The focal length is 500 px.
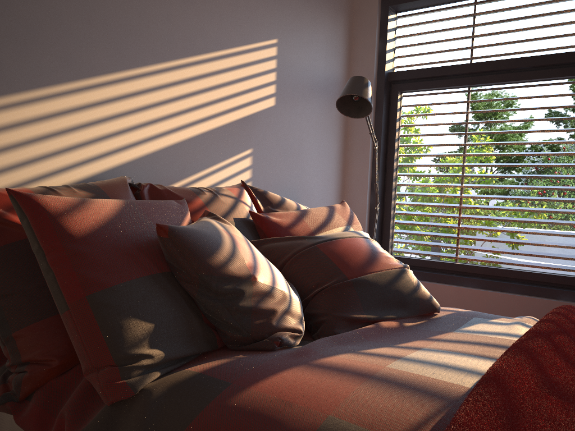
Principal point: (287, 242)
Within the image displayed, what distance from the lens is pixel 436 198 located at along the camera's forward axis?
3464mm

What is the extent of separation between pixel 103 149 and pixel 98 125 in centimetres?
9

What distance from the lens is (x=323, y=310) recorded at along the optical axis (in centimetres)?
175

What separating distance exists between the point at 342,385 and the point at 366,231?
8.27ft

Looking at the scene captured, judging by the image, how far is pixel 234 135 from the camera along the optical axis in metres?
2.66

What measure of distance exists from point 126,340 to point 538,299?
2.55 metres

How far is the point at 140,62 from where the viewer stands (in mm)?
2134

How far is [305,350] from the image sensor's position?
1.40 meters

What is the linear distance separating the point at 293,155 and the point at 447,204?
114 cm

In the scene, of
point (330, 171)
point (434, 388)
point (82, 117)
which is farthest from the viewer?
point (330, 171)

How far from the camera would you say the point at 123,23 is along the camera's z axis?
6.73ft

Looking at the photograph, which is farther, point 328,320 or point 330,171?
point 330,171

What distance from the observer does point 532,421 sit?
94cm

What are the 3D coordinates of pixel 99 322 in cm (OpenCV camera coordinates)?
(-48, 20, 127)

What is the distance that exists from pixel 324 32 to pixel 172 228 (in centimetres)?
236

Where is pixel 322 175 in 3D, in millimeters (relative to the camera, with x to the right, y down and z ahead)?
(237, -459, 3410)

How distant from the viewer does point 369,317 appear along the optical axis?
177 centimetres

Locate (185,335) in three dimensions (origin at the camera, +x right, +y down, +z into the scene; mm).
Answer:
(-290, 264, 1409)

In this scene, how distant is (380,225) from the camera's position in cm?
367

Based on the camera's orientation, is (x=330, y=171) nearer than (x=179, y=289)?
No

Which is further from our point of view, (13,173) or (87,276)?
(13,173)

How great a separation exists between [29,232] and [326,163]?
2400mm

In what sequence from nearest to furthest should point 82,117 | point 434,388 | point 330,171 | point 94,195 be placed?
point 434,388 < point 94,195 < point 82,117 < point 330,171
